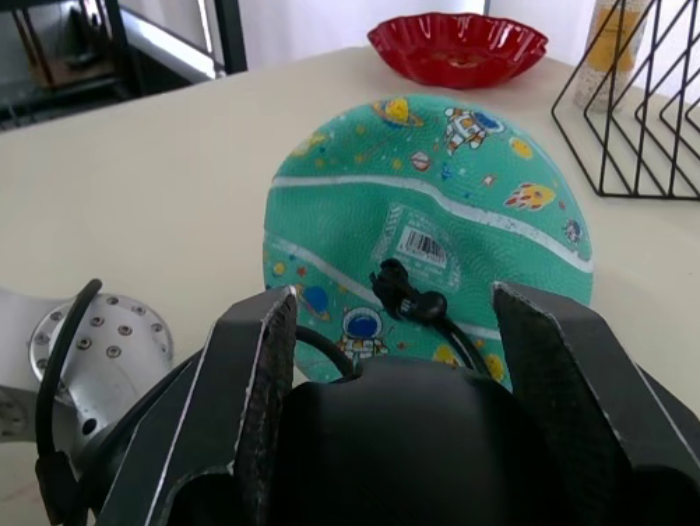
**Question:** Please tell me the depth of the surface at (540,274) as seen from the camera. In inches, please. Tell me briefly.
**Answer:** I'd say 9.1 inches.

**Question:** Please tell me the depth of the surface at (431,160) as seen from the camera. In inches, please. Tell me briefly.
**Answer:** I'd say 10.5 inches.

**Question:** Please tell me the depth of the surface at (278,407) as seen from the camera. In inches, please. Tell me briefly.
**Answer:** I'd say 3.0 inches.

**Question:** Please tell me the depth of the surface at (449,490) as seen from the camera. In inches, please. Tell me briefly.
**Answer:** I'd say 2.6 inches.

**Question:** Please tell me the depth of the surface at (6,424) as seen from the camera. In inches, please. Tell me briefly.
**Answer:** I'd say 8.7 inches.

